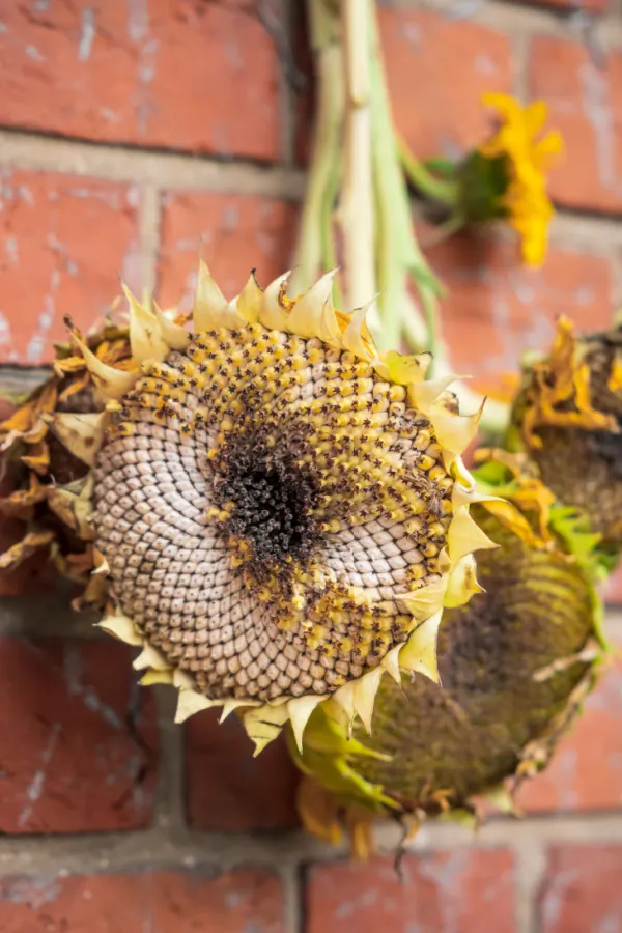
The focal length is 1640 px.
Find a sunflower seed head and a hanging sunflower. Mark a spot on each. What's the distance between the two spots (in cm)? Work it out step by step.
Sunflower seed head: pixel (270, 513), depth: about 51.3 cm
Hanging sunflower: pixel (480, 679), depth: about 56.6 cm
Difference across the image: about 9.2 cm
Depth difference = 56.6 - 51.3 = 5.3 cm
Distance = sqrt(difference across the image^2 + depth difference^2) = sqrt(9.2^2 + 5.3^2) = 10.6 cm
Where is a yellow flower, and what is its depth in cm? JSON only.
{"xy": [524, 168], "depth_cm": 68.8}
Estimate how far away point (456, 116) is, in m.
0.716
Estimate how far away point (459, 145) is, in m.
0.716
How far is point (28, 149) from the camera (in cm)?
61.9
